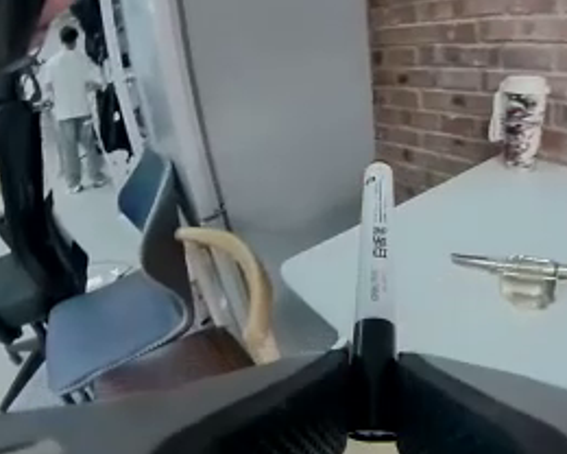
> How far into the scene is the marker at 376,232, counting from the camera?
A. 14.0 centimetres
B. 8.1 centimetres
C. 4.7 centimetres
A. 14.0 centimetres
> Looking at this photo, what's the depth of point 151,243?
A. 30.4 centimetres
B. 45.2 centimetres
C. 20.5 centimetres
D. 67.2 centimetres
D. 67.2 centimetres
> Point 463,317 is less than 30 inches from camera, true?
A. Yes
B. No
A. Yes
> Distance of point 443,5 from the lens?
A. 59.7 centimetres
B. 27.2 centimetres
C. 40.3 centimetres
A. 59.7 centimetres
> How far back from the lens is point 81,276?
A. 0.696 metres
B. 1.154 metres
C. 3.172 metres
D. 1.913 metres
B. 1.154 metres
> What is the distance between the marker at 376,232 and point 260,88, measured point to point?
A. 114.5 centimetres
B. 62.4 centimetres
B. 62.4 centimetres
